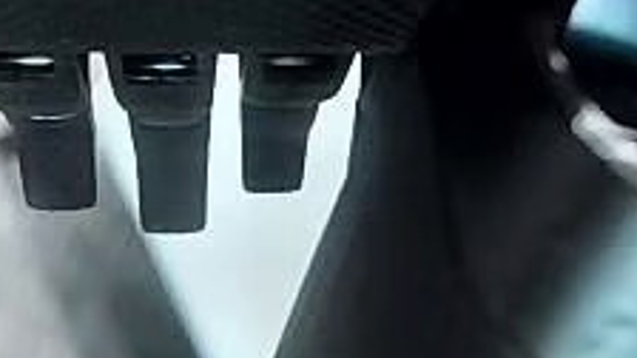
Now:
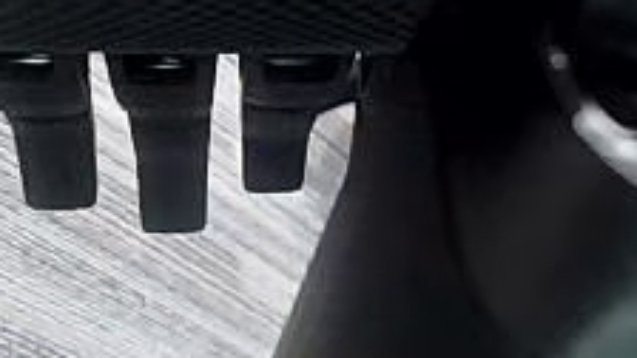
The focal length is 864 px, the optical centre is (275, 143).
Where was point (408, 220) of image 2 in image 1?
on the gripper
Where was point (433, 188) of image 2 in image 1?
on the gripper
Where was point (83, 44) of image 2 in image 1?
on the gripper
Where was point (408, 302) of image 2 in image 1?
on the gripper
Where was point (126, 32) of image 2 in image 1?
on the gripper
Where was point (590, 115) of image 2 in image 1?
on the gripper
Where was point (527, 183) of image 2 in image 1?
on the gripper
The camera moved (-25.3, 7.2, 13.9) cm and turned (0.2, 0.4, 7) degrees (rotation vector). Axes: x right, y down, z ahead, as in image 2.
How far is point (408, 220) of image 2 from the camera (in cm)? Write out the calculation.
In image 1: it moves with the camera, so can't triangulate
Depth ≈ 6.2 cm
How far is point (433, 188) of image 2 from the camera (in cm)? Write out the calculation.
In image 1: it moves with the camera, so can't triangulate
Depth ≈ 6.0 cm
